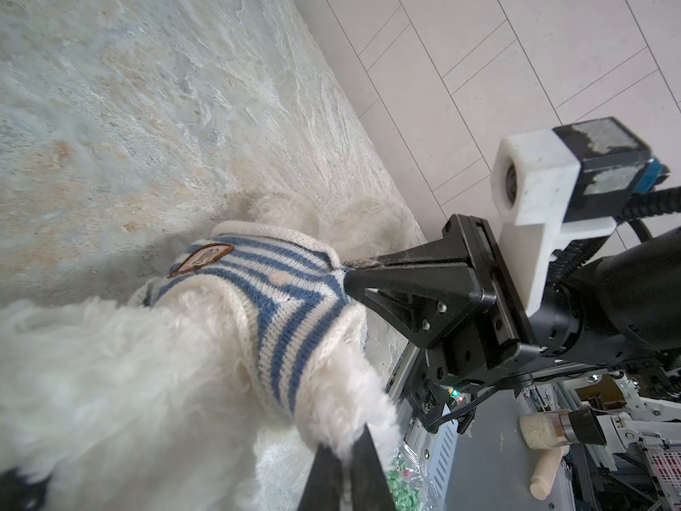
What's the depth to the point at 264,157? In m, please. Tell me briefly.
0.360 m from the camera.
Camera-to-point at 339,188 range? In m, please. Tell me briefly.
About 0.460 m from the camera.
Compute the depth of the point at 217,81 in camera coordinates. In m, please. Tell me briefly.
The point at 217,81 sits about 0.357 m away.
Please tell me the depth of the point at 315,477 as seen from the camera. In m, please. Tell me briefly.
That's 0.066 m.
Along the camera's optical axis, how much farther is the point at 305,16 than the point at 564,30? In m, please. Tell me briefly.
Estimated 0.197 m.
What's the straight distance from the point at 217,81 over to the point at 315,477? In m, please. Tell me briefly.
I get 0.406 m.
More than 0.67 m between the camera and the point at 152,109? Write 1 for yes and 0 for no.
0
